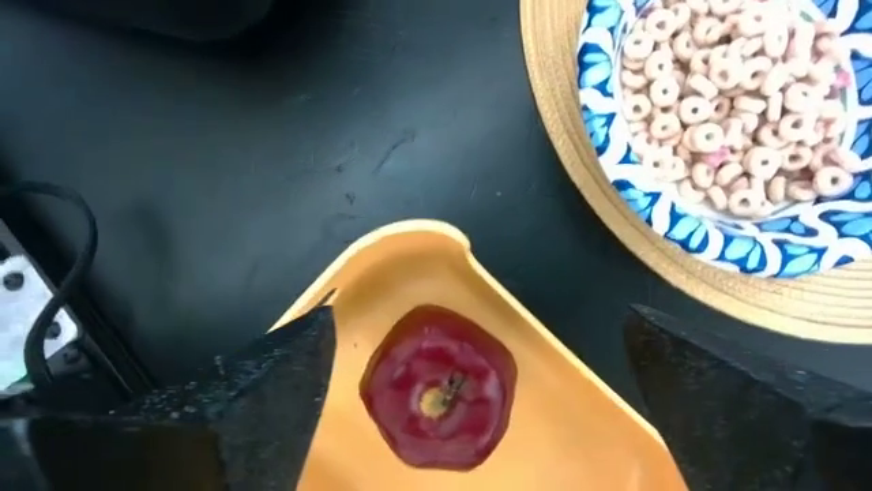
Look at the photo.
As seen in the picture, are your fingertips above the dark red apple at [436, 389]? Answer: Yes
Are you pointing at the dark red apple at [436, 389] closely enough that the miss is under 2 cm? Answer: No
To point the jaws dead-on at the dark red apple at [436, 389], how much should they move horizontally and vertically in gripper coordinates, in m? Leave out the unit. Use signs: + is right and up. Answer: -0.012, -0.047
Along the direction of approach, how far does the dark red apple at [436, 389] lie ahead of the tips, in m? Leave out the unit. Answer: 0.037
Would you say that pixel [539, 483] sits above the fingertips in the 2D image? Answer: No
